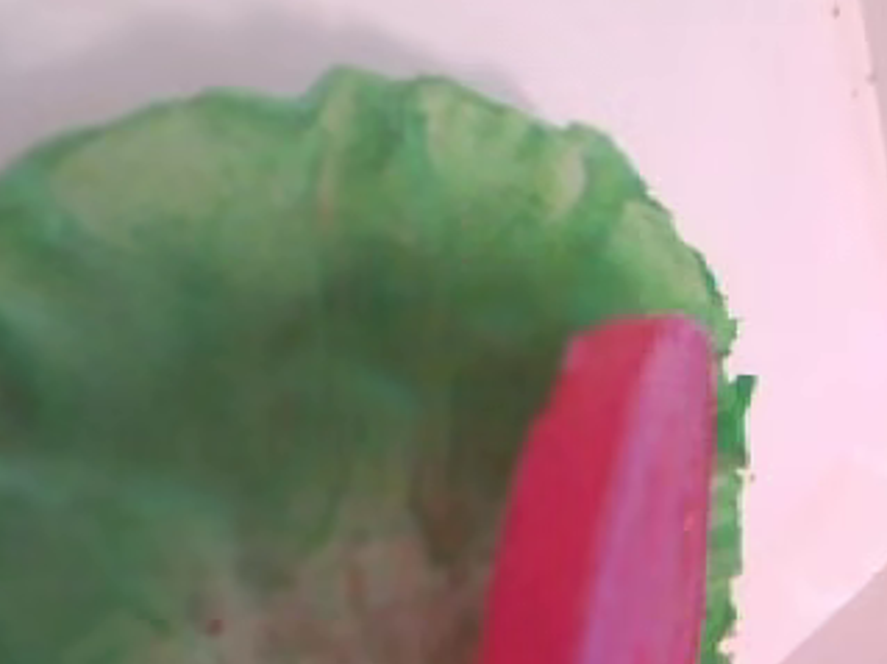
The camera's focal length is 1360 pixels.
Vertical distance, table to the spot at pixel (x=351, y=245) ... 0.021 metres
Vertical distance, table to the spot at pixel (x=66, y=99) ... 0.000 metres
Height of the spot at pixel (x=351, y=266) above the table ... 0.021 metres
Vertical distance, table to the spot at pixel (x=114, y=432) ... 0.022 metres
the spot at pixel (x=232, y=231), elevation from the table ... 0.021 metres
